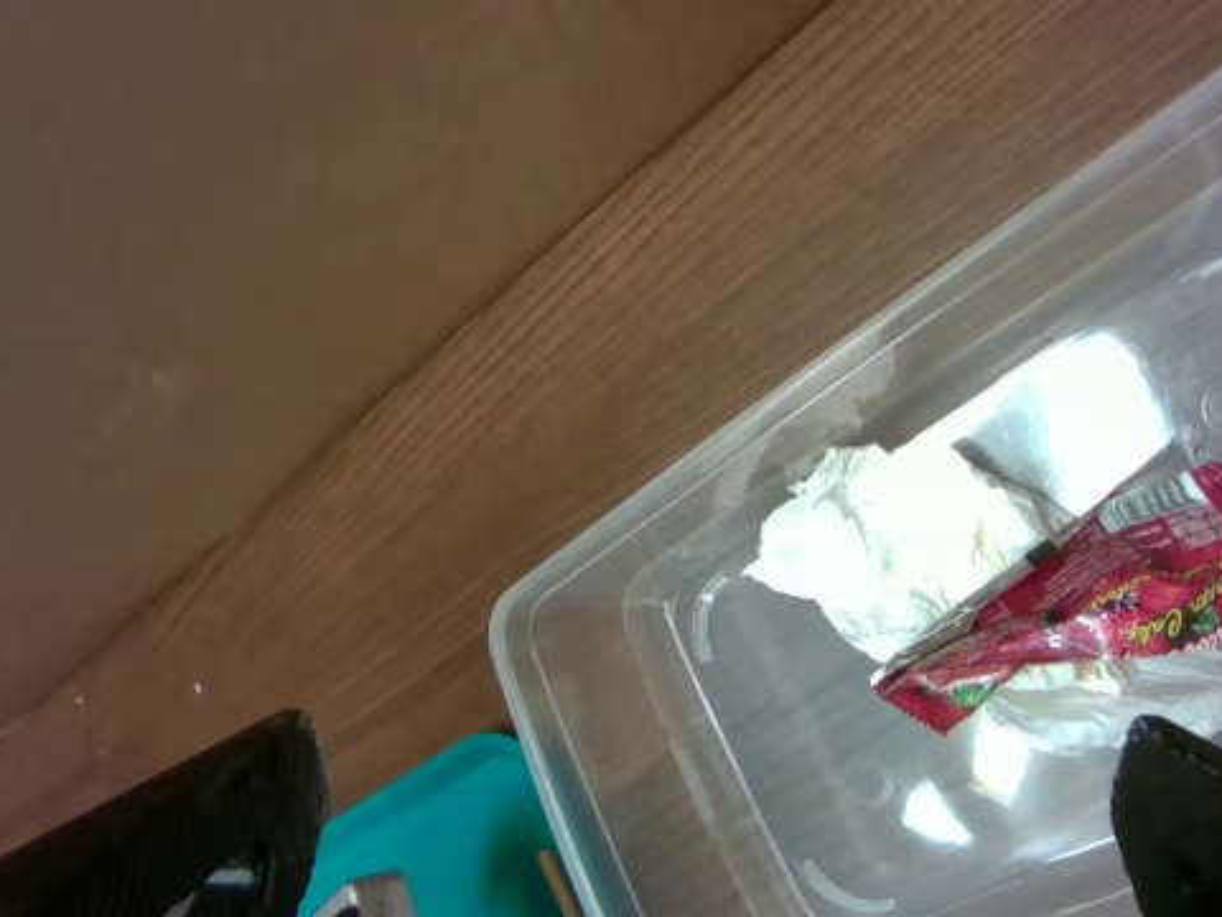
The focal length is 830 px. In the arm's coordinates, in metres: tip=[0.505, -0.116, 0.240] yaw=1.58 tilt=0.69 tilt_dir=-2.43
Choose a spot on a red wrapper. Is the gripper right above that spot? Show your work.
Red wrapper: at (1172, 576)
Spot straight below the gripper: (997, 606)
Error right in the image ~ 0.049 m
Error up in the image ~ 0.011 m
Image right, in the arm's axes = (cos(yaw), sin(yaw)) = (cos(1.58), sin(1.58)) = (-0.009, 1.000)
Image up, in the arm's axes = (-sin(yaw), cos(yaw)) = (-1.000, -0.009)
Move = error right * image right + error up * image up = 0.049 * (-0.009, 1.000) + 0.011 * (-1.000, -0.009) = (-0.011, 0.049) m
New position = tip + move = (0.505, -0.116) + (-0.011, 0.049) = (0.494, -0.067) m
Distance to move = sqrt((-0.011)**2 + 0.049**2) = 0.050 m
Lined up (within 0.02 m)? 0.050 >= 0.02, so no
